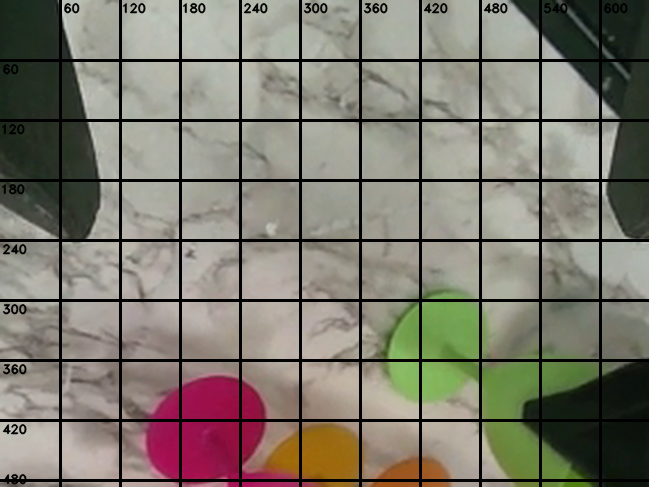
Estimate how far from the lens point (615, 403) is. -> Roughly 38.9 centimeters.
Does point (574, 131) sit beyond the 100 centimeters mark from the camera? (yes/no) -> No.
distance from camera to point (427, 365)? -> Roughly 57.7 centimeters.
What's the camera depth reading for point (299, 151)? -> Roughly 48.3 centimeters.
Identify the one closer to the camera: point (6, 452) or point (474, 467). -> Point (6, 452).
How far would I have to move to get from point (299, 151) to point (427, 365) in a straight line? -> Roughly 17.7 centimeters.
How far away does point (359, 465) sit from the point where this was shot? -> Roughly 58.5 centimeters.
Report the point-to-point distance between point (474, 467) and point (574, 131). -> Roughly 25.1 centimeters.
